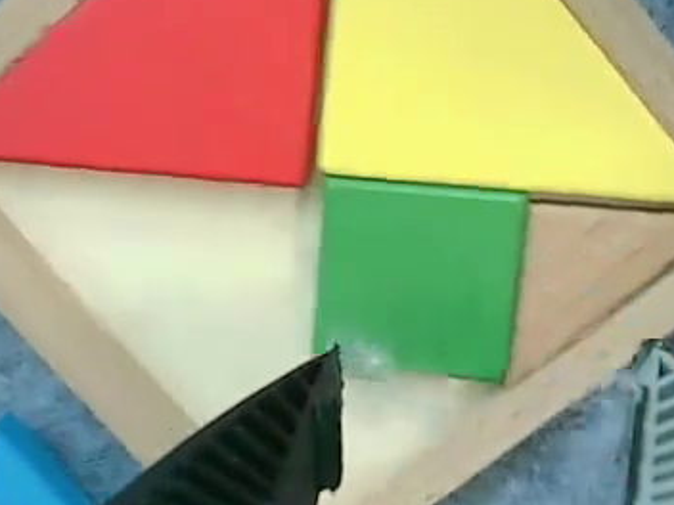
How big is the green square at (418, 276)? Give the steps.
True size ~ 3.4 cm
Endpoints: (321, 265), (517, 288)
Apparent size = sqrt((517 - 321)**2 + (288 - 265)**2) = 197 px
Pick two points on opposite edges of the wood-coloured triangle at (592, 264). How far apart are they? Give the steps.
True size ~ 2.1 cm
Endpoints: (545, 203), (621, 302)
Apparent size = sqrt((621 - 545)**2 + (302 - 203)**2) = 125 px
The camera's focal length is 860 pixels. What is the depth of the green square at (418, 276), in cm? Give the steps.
Depth = focal length * true size / apparent size = 860 * 3.4 / 197 = 14.8 cm
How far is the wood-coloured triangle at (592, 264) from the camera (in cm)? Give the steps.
Depth = focal length * true size / apparent size = 860 * 2.1 / 125 = 14.4 cm
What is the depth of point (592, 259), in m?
0.145
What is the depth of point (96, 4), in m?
0.145
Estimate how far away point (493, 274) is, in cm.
14.6
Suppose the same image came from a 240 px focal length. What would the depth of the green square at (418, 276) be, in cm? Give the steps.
Depth = focal length * true size / apparent size = 240 * 3.4 / 197 = 4.1 cm
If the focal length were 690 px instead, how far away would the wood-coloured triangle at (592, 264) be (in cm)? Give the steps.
Depth = focal length * true size / apparent size = 690 * 2.1 / 125 = 11.6 cm
